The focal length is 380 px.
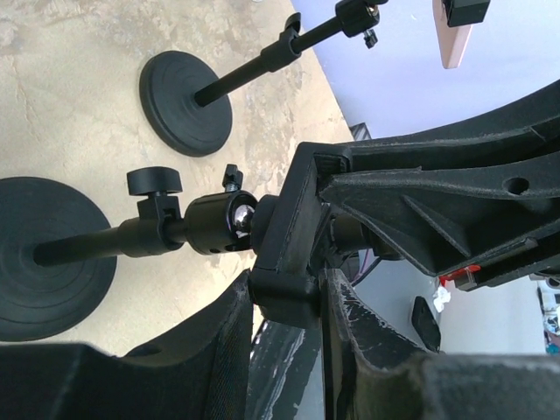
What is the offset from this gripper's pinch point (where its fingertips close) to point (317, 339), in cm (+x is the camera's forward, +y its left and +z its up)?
(37.8, -4.7, -15.6)

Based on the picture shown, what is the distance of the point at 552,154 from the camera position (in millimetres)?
139

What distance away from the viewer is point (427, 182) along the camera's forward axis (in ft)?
0.496

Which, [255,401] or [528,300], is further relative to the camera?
[528,300]

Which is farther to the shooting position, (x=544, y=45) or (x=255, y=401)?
(x=544, y=45)

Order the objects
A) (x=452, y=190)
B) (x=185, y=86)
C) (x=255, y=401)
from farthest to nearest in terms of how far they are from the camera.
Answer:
1. (x=185, y=86)
2. (x=452, y=190)
3. (x=255, y=401)

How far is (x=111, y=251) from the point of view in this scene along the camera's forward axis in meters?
0.209

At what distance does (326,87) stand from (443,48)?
417 millimetres

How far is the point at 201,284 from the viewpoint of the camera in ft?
1.302

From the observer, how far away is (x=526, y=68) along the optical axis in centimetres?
59.9

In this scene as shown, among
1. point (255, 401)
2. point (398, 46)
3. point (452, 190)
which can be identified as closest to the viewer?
point (255, 401)

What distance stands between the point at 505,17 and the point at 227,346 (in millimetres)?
699

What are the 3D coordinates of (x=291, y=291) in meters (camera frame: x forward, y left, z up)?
(0.126, -0.004, -0.027)

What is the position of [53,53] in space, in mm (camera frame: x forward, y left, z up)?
(317, 179, 125)

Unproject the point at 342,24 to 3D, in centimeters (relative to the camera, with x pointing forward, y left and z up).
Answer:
(29.0, -4.9, 14.4)

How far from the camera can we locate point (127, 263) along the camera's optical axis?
13.25 inches

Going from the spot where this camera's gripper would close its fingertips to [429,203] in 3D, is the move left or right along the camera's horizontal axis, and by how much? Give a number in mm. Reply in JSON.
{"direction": "right", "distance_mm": 60}

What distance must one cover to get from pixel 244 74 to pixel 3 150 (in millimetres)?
198

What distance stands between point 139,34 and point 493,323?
9.496 ft

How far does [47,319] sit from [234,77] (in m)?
0.251

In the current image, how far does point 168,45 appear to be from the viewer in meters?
0.413

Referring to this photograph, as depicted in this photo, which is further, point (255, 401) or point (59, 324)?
point (59, 324)

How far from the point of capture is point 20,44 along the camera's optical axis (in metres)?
0.300

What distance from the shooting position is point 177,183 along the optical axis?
0.196 metres

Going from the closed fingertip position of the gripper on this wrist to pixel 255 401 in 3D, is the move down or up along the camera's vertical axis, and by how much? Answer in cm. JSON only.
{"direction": "down", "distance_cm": 1.8}

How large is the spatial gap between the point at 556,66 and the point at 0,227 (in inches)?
29.75

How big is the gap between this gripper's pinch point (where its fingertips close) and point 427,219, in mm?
65
